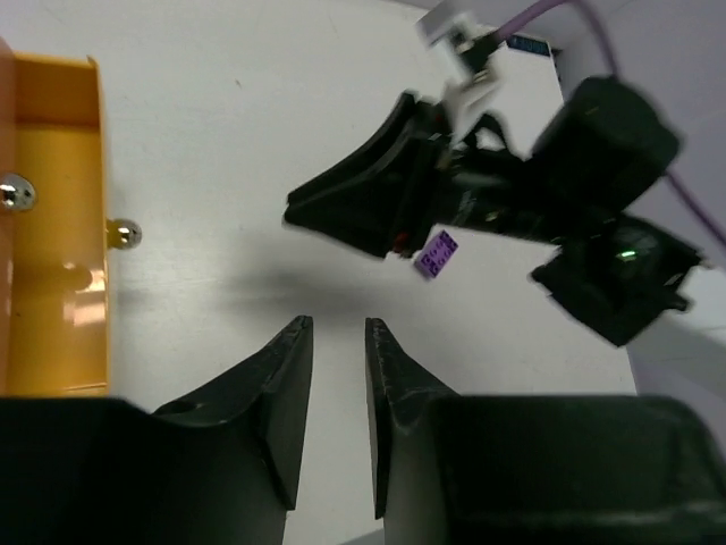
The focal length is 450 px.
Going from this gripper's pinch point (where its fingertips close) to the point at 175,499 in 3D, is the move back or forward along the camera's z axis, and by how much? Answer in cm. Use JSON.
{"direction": "back", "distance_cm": 9.5}

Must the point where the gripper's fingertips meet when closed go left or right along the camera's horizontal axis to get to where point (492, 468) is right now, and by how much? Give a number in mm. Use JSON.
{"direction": "right", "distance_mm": 16}

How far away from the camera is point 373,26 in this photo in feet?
2.07

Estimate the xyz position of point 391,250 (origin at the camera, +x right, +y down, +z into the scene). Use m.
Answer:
(0.027, -0.019, 0.328)

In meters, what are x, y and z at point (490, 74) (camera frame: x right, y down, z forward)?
(0.077, -0.115, 0.252)

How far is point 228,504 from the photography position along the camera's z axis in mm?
67

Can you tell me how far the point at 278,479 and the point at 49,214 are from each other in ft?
1.06

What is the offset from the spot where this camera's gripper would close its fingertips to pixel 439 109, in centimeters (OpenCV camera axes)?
(6.0, -12.3, 13.3)

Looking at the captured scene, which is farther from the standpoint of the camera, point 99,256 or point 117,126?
point 117,126

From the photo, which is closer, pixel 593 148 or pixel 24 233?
pixel 593 148

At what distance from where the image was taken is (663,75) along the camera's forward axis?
2.313ft

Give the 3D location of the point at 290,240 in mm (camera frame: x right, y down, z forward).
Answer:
(-73, -42, 515)

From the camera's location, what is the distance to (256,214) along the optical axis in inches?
19.81

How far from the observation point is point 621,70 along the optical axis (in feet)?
2.50

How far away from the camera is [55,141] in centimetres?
34.0

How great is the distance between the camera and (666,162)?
0.24 meters

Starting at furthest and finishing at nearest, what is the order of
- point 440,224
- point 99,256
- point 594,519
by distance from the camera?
point 99,256
point 440,224
point 594,519

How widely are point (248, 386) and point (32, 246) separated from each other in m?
0.32

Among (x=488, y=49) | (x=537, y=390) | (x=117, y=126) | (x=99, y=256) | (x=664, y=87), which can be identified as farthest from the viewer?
(x=664, y=87)

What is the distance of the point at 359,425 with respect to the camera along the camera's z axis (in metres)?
0.51

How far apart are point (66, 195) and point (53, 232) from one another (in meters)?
0.03

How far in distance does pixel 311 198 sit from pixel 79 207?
7.11 inches

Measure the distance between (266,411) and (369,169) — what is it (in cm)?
23.7

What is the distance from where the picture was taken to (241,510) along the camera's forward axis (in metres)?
0.07

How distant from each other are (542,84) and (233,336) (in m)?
0.68

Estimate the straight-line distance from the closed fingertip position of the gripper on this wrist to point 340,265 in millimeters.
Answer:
388
